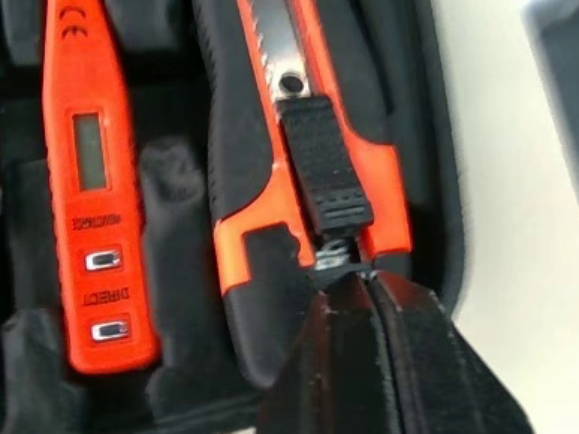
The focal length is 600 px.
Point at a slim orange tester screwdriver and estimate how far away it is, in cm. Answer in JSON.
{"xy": [92, 210], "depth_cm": 12.0}
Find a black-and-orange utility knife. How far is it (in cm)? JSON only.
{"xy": [308, 126], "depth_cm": 12.0}
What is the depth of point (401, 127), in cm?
13.1
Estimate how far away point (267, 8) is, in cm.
12.8
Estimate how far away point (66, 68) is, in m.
0.124
